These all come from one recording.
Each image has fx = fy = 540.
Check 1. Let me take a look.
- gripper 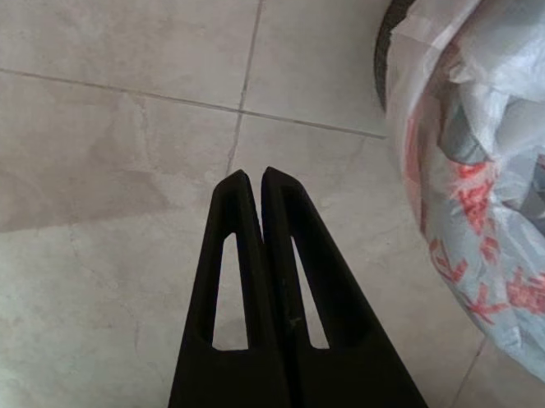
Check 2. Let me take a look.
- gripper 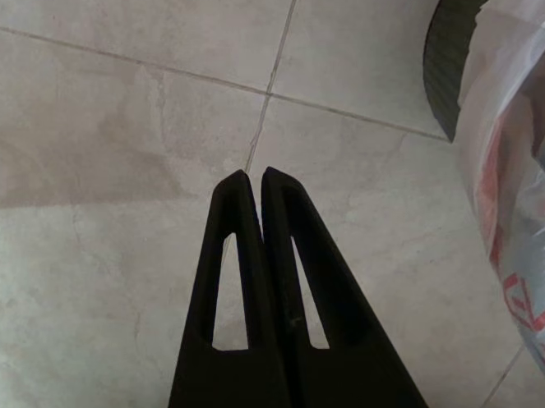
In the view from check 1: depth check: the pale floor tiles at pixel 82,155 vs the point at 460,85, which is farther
The pale floor tiles at pixel 82,155
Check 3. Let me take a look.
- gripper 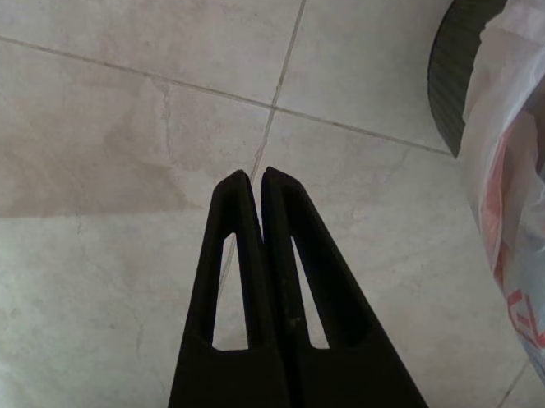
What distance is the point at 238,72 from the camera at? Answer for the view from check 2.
43.2 cm
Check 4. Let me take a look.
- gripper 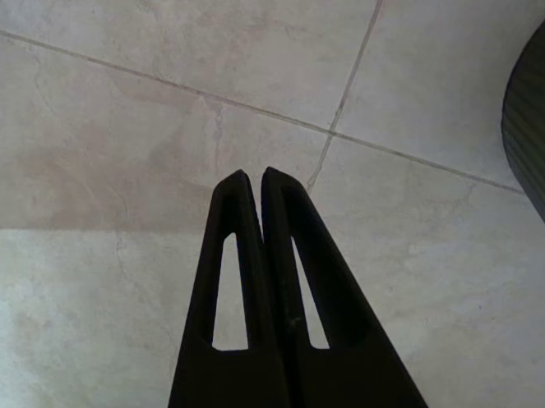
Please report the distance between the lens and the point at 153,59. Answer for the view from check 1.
46.6 cm
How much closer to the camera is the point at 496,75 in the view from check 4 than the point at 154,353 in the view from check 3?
15.6 cm
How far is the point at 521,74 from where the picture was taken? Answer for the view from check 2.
17.8 cm
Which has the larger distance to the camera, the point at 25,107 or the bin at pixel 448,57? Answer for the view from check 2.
The point at 25,107
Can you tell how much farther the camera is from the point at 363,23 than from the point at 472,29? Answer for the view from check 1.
25.5 cm
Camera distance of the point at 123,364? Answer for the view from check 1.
60.2 cm
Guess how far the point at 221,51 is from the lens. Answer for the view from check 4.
40.6 cm
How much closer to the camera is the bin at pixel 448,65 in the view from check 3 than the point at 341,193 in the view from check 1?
14.2 cm
